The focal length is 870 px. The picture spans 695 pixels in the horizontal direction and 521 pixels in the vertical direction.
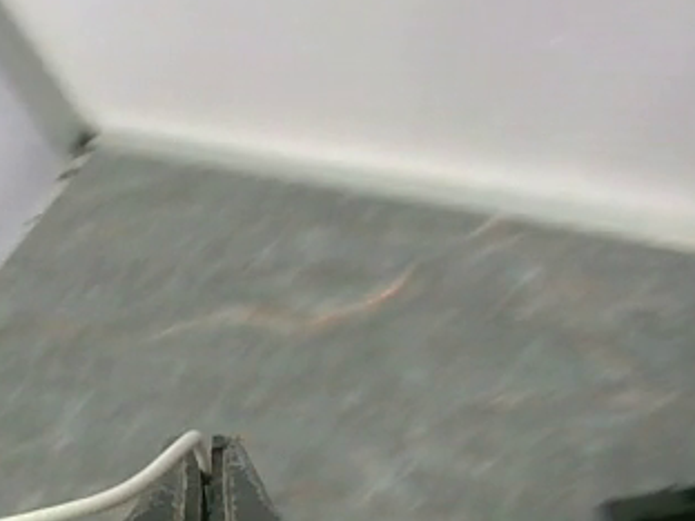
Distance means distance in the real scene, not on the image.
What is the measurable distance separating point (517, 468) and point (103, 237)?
1.238ft

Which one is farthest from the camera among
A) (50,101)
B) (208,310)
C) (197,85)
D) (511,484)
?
(50,101)

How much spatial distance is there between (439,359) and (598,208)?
0.431ft

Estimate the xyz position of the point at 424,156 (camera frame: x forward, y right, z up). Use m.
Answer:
(0.602, 0.049, 0.067)

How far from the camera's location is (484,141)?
0.568 metres

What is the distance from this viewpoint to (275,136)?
666 millimetres

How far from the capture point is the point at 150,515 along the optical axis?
0.104 m

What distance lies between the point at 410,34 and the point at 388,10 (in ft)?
0.063

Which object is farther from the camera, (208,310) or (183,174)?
(183,174)

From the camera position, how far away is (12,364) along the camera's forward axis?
608mm

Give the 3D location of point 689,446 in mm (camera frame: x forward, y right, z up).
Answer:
(427, 159, -88)

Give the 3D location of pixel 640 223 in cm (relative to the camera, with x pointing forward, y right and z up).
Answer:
(52.3, 16.2, 1.9)

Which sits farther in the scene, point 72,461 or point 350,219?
point 350,219

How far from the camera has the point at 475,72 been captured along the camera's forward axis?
0.529m

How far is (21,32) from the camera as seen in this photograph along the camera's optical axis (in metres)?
0.729

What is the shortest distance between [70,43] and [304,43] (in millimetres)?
243

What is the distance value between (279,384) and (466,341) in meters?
0.112

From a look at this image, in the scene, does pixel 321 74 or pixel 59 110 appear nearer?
pixel 321 74

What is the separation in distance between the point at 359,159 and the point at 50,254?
0.257m

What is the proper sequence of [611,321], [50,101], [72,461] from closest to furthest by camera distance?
[611,321]
[72,461]
[50,101]

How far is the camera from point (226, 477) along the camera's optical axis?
0.402 feet

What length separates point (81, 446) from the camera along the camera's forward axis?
1.763 feet

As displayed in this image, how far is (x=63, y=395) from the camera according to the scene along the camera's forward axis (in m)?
0.572
